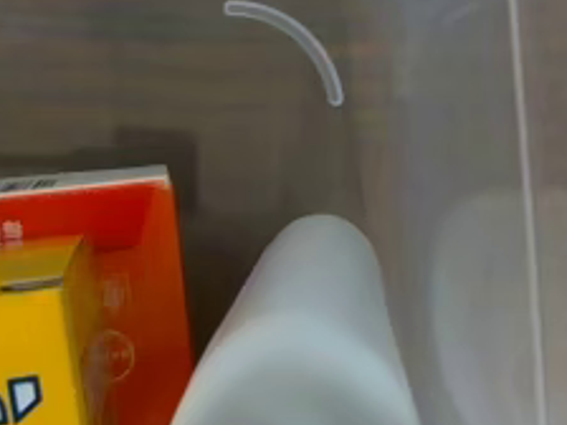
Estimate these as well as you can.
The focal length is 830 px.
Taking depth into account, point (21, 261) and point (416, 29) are 4.2 inches apart.
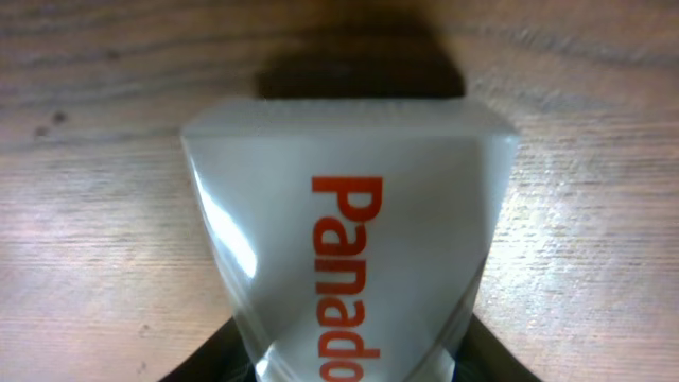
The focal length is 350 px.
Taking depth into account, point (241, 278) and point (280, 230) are 0.6 inches apart.
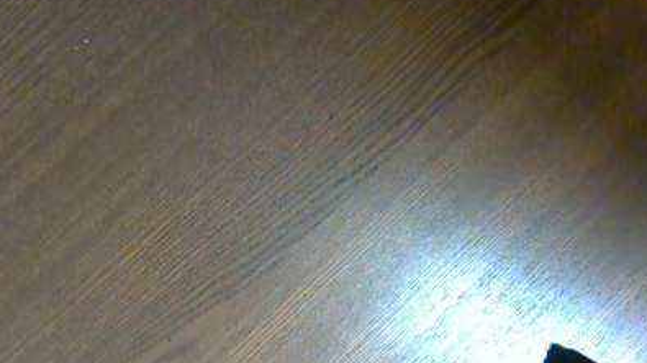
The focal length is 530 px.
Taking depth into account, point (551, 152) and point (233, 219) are 8.4 inches apart.
